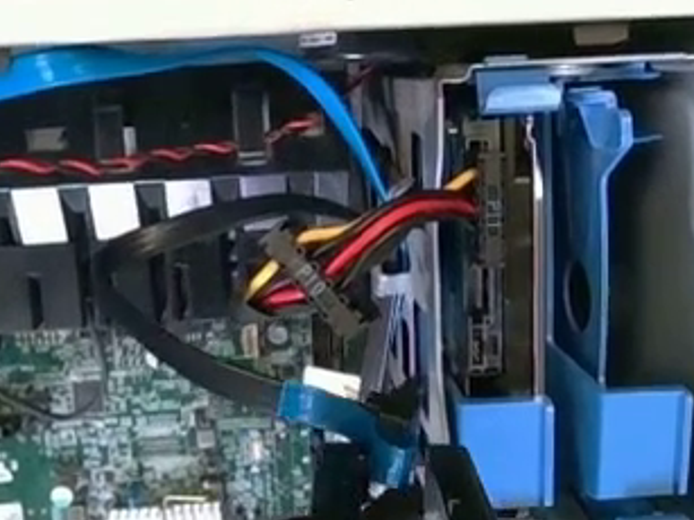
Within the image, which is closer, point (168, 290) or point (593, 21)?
point (593, 21)

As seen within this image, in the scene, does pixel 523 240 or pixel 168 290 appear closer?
pixel 523 240

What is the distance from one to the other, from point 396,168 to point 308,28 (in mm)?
85

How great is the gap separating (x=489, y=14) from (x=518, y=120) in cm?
3.1

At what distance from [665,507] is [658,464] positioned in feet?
0.054

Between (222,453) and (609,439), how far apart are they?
7.01 inches

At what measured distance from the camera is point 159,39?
167 mm

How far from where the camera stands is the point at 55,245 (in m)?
0.246

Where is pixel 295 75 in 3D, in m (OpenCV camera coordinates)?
(-0.013, -0.046, 0.220)

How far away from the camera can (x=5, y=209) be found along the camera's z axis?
0.240 meters

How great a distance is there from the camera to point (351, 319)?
159 millimetres

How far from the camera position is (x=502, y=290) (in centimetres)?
20.3

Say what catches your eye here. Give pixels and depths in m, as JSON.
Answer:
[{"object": "disk", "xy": [502, 263], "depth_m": 0.199}, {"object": "blue carrier", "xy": [597, 353], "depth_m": 0.231}]

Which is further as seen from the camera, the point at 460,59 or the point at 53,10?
the point at 460,59

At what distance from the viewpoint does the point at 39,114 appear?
230mm

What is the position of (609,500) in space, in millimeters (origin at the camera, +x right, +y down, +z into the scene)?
(64, 59, 221)

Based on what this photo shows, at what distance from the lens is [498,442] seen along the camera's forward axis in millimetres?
205

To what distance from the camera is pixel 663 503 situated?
221 millimetres
